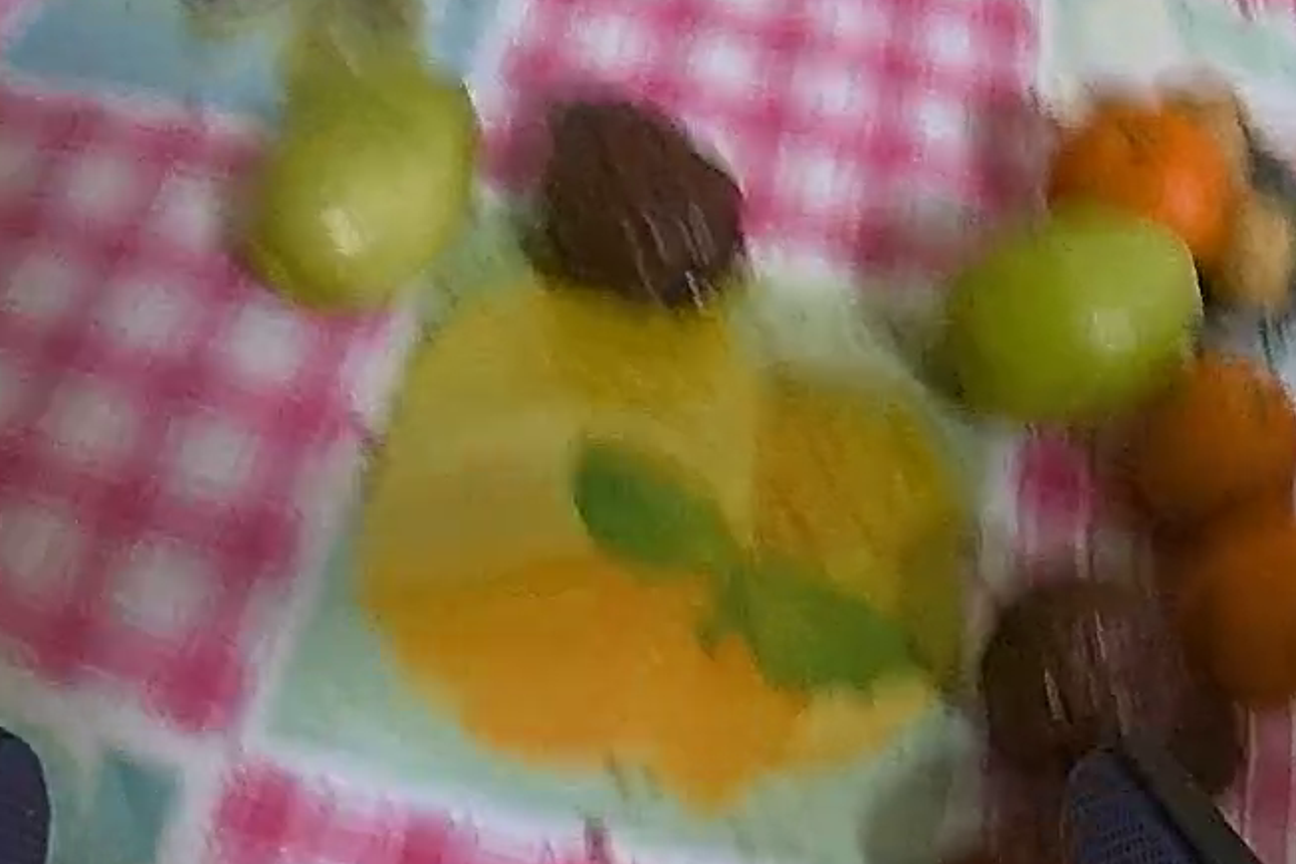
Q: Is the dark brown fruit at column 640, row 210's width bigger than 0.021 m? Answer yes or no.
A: Yes
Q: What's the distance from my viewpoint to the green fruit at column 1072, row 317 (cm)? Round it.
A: 20
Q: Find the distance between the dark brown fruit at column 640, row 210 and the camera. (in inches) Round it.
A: 8
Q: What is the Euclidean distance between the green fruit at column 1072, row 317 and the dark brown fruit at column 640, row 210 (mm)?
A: 80
